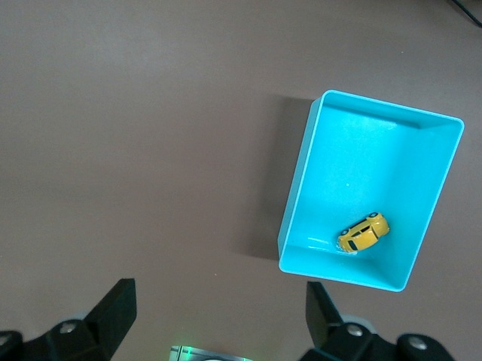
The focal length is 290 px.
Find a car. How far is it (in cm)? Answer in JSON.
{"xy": [363, 232], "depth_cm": 57.4}
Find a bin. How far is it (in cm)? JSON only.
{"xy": [297, 195], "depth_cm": 47.1}
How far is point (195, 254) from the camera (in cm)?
62.0
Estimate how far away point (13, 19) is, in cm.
51.8
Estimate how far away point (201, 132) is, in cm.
56.6
